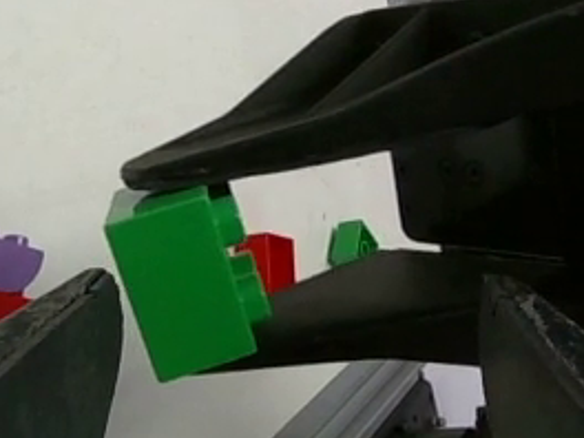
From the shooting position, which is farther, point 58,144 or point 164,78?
point 164,78

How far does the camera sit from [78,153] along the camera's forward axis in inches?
15.94

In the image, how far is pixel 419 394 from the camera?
0.709 meters

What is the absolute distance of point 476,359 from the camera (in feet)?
0.576

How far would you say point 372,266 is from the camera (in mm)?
207

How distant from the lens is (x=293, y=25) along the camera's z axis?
619 mm

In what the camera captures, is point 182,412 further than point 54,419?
Yes

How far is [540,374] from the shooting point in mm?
102

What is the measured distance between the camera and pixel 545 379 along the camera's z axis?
3.96 inches

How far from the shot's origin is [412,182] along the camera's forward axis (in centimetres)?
22.1

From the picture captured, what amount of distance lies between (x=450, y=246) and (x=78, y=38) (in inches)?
10.23

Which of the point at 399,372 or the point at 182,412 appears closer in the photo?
the point at 182,412

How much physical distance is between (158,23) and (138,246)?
13.28 inches

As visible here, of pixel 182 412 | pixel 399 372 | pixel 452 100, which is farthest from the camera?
pixel 399 372

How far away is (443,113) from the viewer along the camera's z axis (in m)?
0.162

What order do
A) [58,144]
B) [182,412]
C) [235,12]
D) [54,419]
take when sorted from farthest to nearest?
[235,12] > [182,412] > [58,144] > [54,419]

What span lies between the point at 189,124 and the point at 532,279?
0.332 meters

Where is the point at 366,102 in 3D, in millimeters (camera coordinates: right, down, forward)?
(14, -22, 163)

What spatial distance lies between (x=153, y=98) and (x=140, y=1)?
5.3cm

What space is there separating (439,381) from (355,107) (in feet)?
2.124

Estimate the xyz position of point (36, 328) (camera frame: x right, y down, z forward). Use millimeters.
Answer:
(-33, 14, 114)

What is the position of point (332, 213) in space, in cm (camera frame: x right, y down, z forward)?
(3.0, -0.4, 63.3)

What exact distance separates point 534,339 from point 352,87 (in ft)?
0.281
